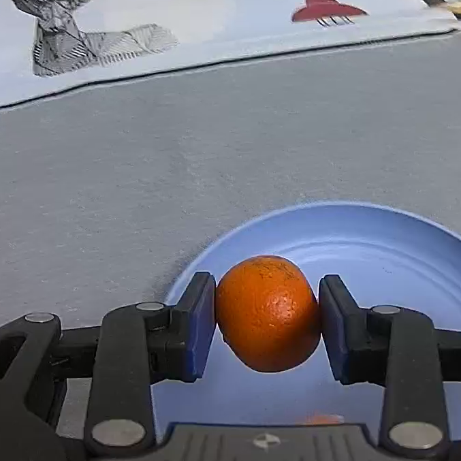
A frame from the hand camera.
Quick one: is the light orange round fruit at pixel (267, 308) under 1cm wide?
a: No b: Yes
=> a
